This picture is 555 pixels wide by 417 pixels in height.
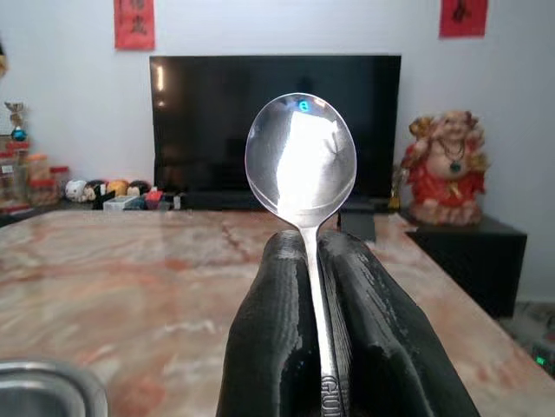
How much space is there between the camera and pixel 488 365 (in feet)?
1.035

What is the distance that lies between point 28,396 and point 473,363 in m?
0.353

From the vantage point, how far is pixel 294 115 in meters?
0.126

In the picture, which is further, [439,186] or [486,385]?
[439,186]

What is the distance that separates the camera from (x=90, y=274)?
51.2cm

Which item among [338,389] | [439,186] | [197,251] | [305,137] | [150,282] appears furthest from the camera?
[439,186]

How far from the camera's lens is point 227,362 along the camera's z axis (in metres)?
0.063

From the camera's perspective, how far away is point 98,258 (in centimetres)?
56.9

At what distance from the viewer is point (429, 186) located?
56.10 inches

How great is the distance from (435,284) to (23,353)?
19.09 inches

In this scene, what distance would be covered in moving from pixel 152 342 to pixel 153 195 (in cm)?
124.1

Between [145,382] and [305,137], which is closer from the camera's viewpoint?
[305,137]

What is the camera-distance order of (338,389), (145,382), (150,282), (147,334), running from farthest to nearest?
(150,282), (147,334), (145,382), (338,389)

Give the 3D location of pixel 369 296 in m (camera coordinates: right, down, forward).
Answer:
(0.018, 0.018, 0.068)

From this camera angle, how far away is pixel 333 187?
0.395 ft

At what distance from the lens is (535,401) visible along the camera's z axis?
0.902 ft

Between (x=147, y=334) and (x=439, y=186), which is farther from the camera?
(x=439, y=186)

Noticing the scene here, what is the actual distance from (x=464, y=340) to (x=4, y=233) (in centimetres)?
87.2

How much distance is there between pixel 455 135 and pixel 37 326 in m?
1.453

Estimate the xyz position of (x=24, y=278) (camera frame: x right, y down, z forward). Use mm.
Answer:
(-362, 109, 497)

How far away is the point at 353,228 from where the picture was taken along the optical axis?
671mm

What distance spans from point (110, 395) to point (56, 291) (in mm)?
244

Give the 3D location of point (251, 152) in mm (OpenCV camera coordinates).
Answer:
(-10, -18, 128)
